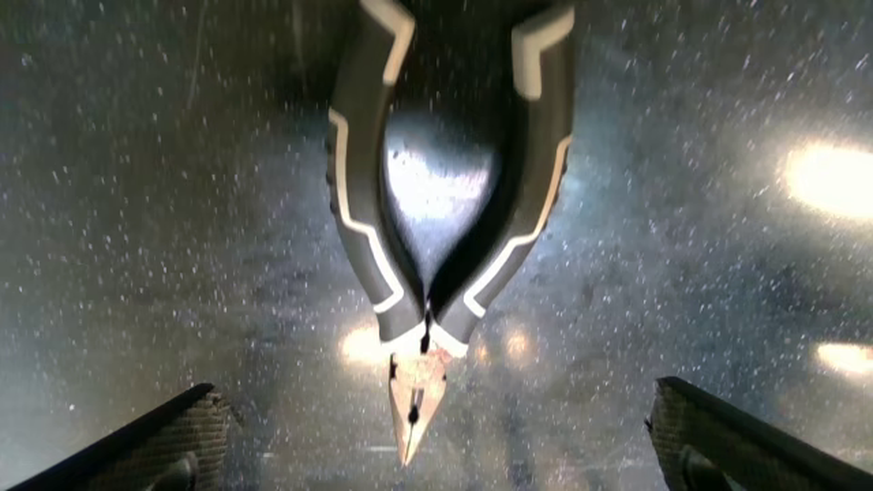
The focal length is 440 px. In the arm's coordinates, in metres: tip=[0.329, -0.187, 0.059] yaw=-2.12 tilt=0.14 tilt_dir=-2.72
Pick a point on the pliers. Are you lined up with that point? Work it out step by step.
Pliers: at (426, 322)
Going straight down, the gripper lands at: (421, 309)
Gap right in the picture ~ 0.002 m
Gap up in the picture ~ -0.013 m
Picture right, in the arm's axes = (cos(yaw), sin(yaw)) = (cos(-2.12), sin(-2.12)) = (-0.522, -0.853)
Picture up, in the arm's axes = (-sin(yaw), cos(yaw)) = (0.853, -0.522)
Move = gap right * picture right + gap up * picture up = 0.002 * (-0.522, -0.853) + (-0.013) * (0.853, -0.522) = (-0.012, 0.005) m
New position = tip + move = (0.329, -0.187) + (-0.012, 0.005) = (0.317, -0.182) m
Distance to move = sqrt((-0.012)**2 + 0.005**2) = 0.013 m
Lined up (within 0.02 m)? 0.013 < 0.02, so yes
